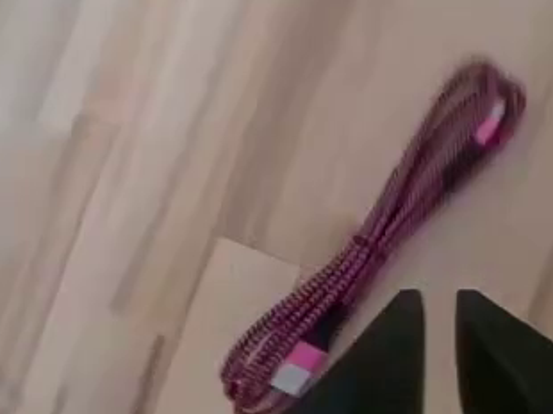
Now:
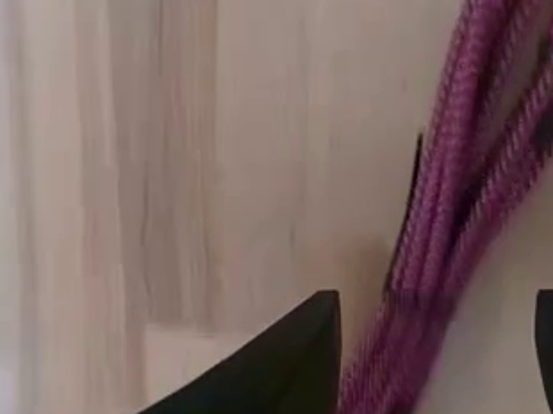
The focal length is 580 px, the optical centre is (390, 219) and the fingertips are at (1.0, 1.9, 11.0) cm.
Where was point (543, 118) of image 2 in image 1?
[449, 169]
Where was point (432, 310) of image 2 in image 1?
[373, 251]
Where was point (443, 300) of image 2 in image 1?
[379, 248]
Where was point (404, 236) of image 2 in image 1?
[369, 216]
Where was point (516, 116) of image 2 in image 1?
[437, 169]
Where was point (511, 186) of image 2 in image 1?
[425, 202]
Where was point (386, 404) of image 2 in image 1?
[332, 296]
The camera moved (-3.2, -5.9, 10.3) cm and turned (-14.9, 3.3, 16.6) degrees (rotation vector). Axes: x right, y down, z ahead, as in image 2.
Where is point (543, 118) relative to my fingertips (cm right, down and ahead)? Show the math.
In image 1: (449, 169)
Lens distortion: small
With the camera's turn undone = (449, 169) rotated by (14.9, -3.3, -16.6) degrees = (378, 1)
Disparity in x = 378 − 543 = -165 px
Pixels from centre = 378 − 390 = -12 px
Depth = (focal length × move right − pixels from centre × move ahead) ÷ disparity = (580 × (-3.2) − (-12) × 10.3) ÷ (-165) = (-1856 − (-123.6)) ÷ (-165) = -1732.4 ÷ (-165) = 10.5 cm
Right of the camera = (x − centre x) × depth ÷ focal length = (543 − 390) × 10.5 ÷ 580 = 2.8 cm
Down from the camera = (y − centre y) × depth ÷ focal length = (118 − 219) × 10.5 ÷ 580 = -1.8 cm
From the fingertips = (right, down, depth) − fingertips = (2.8, -1.8, 10.5) − (1.0, 1.9, 11.0) = (1.8, -3.7, -0.5) cm
Would closing now pinch that exact spot? no
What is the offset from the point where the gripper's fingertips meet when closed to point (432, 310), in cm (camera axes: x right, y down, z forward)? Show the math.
In image 1: (373, 251)
Lens distortion: small
With the camera's turn undone = (373, 251) rotated by (14.9, -3.3, -16.6) degrees = (327, 109)
Disparity in y = 109 − 310 = -201 px
Pixels from centre = 109 − 219 = -110 px
Depth = (focal length × move down − pixels from centre × move ahead) ÷ disparity = (580 × (-5.9) − (-110) × 10.3) ÷ (-201) = (-3422 − (-1133)) ÷ (-201) = -2289 ÷ (-201) = 11.4 cm
Right of the camera = (x − centre x) × depth ÷ focal length = (432 − 390) × 11.4 ÷ 580 = 0.8 cm
Down from the camera = (y − centre y) × depth ÷ focal length = (310 − 219) × 11.4 ÷ 580 = 1.8 cm
From the fingertips = (right, down, depth) − fingertips = (0.8, 1.8, 11.4) − (1.0, 1.9, 11.0) = (-0.2, -0.1, 0.4) cm
Would closing now pinch that exact spot? yes
